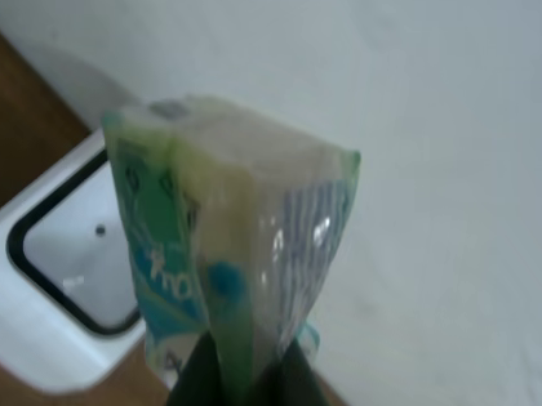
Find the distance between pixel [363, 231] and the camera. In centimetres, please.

Somewhere near 26.5 cm.

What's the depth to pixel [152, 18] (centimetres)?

Somewhere near 21.5 cm.

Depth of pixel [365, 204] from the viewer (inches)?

It's about 9.8 in away.

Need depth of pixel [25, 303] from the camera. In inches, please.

Close to 7.0 in.

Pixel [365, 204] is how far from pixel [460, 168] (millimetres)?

My estimate is 56 mm.

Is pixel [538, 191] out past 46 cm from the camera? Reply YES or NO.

NO

